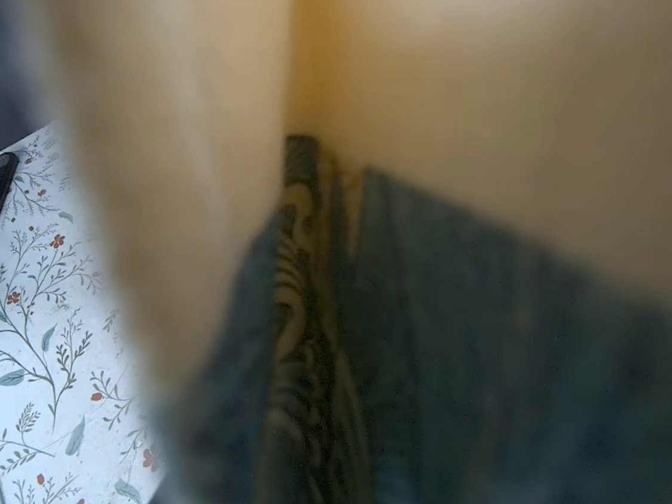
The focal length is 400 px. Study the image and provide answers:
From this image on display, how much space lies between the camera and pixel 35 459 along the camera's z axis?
291 mm

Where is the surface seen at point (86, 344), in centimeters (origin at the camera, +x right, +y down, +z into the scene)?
(-24.3, 8.4, 35.0)

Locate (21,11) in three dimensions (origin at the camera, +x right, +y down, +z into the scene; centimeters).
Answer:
(-45.4, -32.8, 50.7)

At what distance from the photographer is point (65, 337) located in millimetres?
354

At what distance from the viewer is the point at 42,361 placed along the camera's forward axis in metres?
0.339

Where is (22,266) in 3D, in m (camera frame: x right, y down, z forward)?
(-0.361, 0.014, 0.401)

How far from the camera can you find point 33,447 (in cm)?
29.7

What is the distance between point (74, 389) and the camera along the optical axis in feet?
1.066

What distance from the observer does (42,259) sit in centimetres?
40.7

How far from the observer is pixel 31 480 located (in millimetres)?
283

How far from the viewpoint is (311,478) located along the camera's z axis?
0.080 meters

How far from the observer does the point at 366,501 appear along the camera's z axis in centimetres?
12.4
